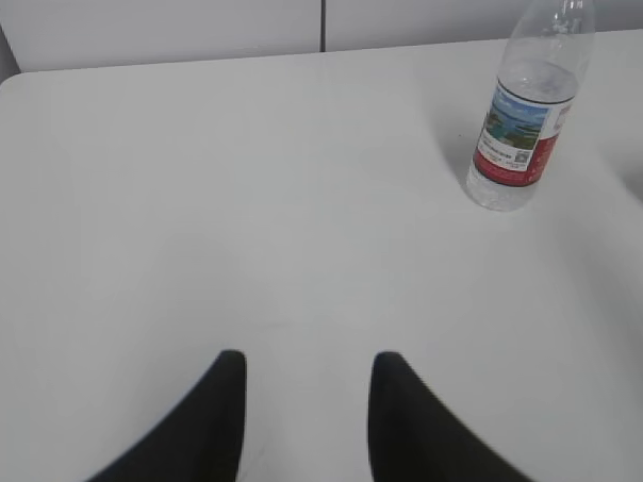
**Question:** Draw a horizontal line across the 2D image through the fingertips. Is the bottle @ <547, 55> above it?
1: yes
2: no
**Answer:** 1

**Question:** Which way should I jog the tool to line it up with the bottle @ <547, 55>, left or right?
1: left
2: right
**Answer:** 2

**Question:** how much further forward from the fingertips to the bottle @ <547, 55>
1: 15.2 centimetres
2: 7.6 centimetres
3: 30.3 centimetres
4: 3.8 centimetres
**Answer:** 3

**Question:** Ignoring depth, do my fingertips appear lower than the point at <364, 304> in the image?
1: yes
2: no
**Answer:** 1

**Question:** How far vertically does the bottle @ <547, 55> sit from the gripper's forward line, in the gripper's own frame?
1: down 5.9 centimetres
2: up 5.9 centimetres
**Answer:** 2

